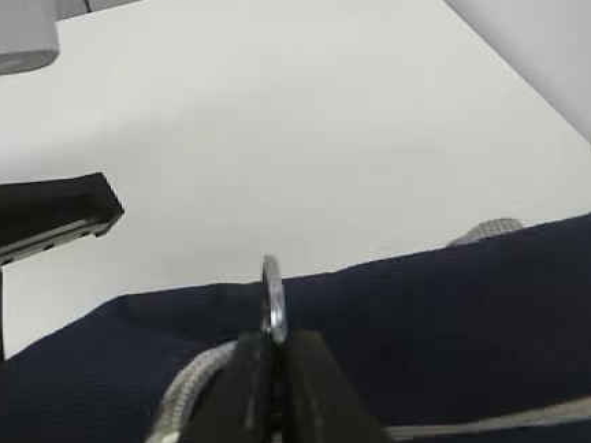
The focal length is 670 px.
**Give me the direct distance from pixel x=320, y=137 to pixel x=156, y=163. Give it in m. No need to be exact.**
approx. 0.14 meters

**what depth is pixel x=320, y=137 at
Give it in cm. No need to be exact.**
approx. 58 centimeters

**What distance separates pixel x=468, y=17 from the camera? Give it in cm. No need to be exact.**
approx. 69 centimeters

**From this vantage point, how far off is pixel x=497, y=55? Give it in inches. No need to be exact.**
approx. 25 inches

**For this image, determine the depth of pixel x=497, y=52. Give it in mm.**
approx. 651 millimeters

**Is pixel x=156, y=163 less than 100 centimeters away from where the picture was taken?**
yes

